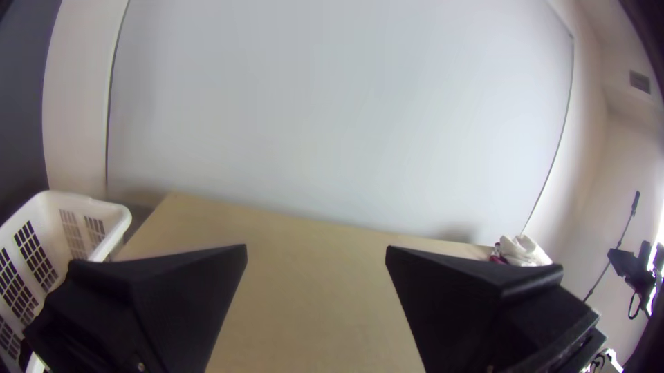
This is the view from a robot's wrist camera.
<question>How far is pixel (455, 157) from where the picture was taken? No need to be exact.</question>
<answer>Around 69 centimetres</answer>
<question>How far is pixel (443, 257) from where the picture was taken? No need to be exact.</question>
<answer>Around 7 centimetres</answer>
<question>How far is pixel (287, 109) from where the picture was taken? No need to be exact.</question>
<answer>Around 59 centimetres</answer>
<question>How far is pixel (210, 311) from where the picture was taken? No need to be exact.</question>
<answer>Around 7 centimetres</answer>
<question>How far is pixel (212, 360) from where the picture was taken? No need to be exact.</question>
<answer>Around 22 centimetres</answer>
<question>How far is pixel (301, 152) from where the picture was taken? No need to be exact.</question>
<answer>Around 64 centimetres</answer>
